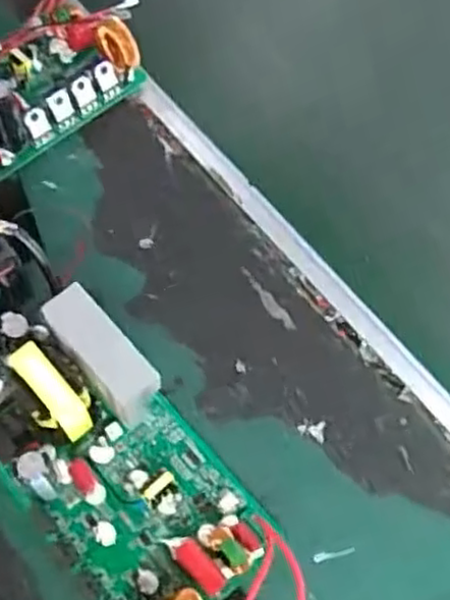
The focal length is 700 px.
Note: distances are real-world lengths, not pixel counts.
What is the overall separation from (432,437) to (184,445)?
5.64 inches

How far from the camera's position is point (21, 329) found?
37.1 centimetres

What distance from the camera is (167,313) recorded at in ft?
1.350

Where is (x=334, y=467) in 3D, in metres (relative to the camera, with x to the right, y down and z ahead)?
(0.061, 0.093, 0.390)

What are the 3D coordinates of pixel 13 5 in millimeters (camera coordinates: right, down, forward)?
(-145, -203, 476)

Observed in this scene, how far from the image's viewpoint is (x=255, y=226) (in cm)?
45.2

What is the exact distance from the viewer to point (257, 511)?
370mm

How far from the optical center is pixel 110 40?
462 millimetres

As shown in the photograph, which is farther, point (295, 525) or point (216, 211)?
point (216, 211)

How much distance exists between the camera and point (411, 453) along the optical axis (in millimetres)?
400

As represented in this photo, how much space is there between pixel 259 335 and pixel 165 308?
0.058 metres

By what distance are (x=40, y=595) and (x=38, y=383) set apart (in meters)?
0.110

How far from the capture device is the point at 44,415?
0.340 m

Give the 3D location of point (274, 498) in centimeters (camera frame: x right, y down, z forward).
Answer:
(2.7, 10.9, 38.4)

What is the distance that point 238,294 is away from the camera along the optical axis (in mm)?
425

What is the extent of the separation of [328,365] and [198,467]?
10.0 centimetres

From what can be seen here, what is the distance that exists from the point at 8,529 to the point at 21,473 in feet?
0.182

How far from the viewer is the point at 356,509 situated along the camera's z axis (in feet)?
1.252

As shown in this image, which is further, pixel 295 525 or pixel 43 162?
pixel 43 162

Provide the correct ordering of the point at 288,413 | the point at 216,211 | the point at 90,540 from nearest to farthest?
1. the point at 90,540
2. the point at 288,413
3. the point at 216,211

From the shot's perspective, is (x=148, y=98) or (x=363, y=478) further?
(x=148, y=98)

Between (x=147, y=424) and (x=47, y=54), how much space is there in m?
0.273

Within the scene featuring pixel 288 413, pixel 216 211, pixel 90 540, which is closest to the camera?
pixel 90 540
